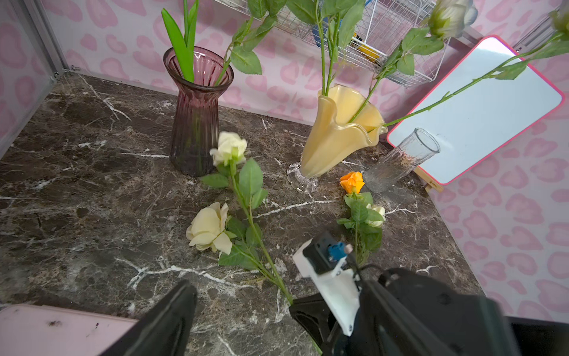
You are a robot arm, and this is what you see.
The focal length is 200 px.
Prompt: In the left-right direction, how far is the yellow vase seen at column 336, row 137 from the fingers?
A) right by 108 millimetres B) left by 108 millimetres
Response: A

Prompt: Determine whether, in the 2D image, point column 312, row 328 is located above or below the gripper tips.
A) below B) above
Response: A

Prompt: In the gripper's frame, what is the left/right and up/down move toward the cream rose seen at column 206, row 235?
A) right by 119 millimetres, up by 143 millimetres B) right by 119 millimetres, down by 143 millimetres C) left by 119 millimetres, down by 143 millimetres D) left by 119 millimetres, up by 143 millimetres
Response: C

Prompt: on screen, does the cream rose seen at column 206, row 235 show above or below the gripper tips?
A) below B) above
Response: B

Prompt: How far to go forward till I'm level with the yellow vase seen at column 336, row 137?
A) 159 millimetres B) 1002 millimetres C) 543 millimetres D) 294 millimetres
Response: D

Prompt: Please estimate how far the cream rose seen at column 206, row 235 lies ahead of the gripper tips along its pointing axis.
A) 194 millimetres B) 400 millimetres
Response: A

